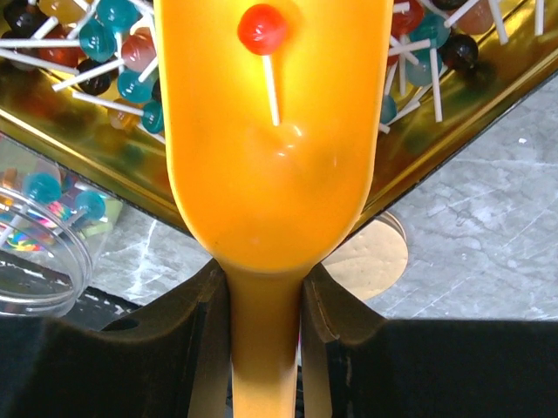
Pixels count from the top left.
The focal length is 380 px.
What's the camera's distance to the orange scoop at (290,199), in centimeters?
11.3 cm
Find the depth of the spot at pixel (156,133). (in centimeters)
17.8 cm
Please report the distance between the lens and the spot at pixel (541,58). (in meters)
0.132 m
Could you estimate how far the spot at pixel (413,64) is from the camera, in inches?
6.1 in
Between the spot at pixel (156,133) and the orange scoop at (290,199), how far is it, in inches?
3.7 in
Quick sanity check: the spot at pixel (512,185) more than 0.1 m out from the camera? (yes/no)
yes
